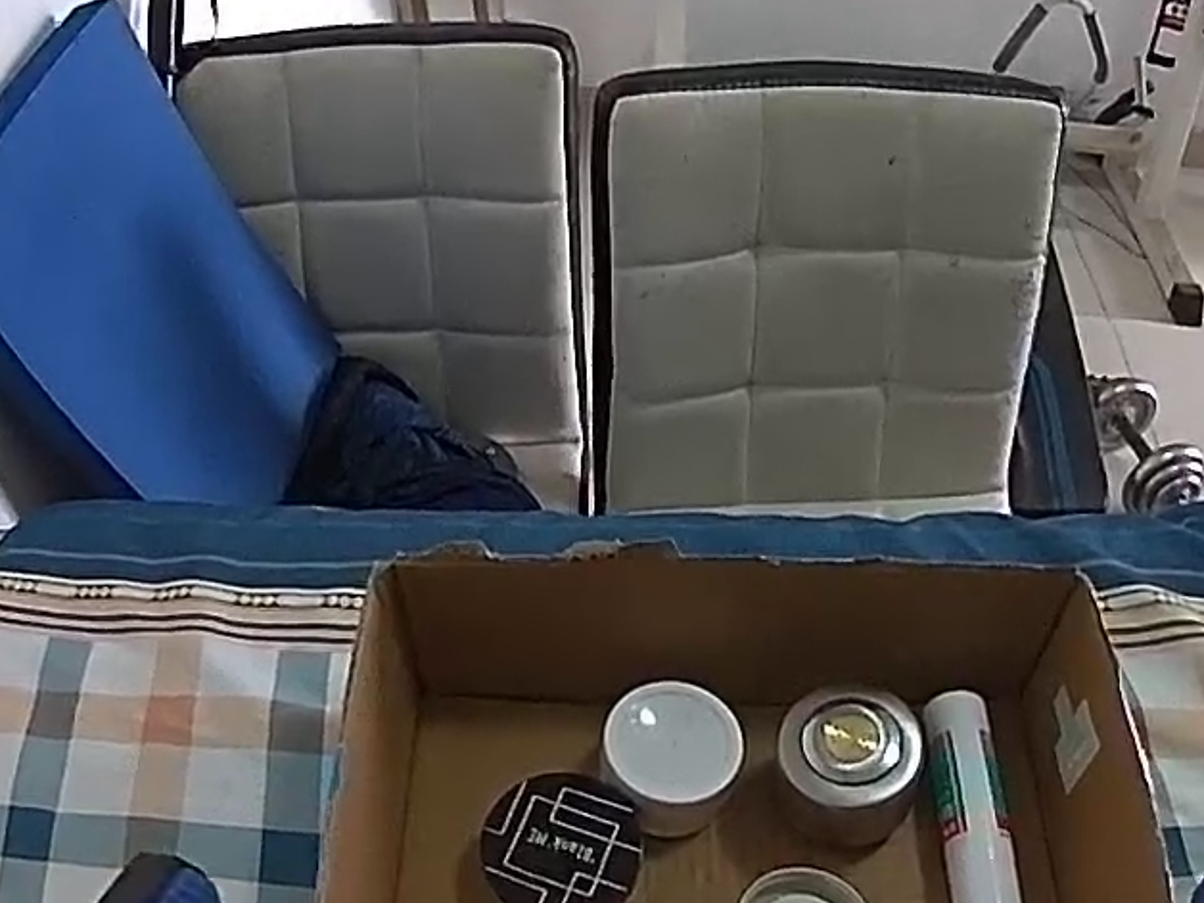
If the camera had to face the white tube squarely, which way would it rotate, right or left? -> Right.
If the arm is centered on the white tube and needs to be centered on the white-lidded jar, does it move left or right in the camera view? -> Left.
